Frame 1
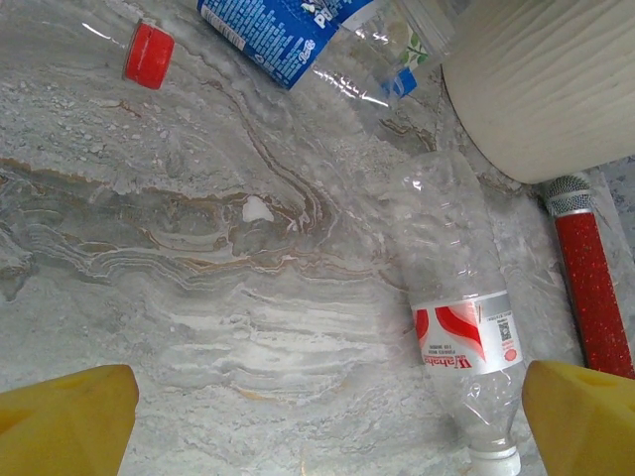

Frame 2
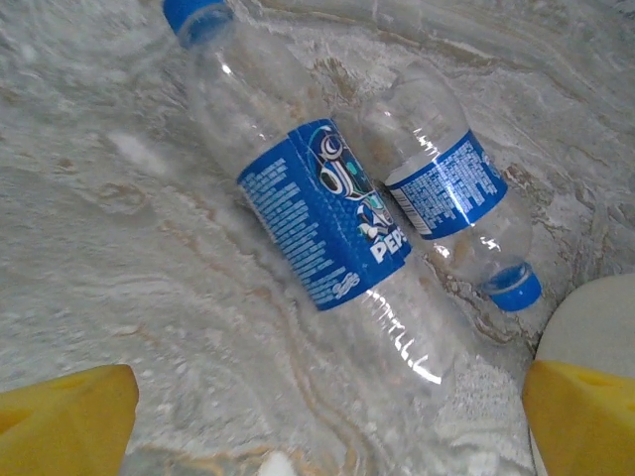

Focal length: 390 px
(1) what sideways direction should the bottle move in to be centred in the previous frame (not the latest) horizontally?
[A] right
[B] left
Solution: B
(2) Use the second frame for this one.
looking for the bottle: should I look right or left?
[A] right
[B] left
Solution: A
